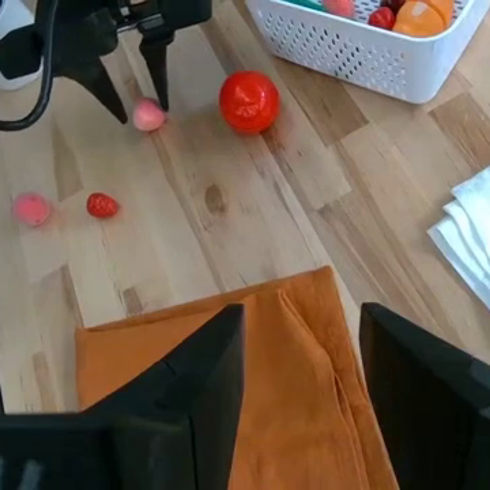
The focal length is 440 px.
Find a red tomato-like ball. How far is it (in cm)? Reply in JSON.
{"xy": [248, 94], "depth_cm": 38.3}
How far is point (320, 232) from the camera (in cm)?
36.6
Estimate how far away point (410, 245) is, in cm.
34.3
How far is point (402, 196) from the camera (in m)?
0.357
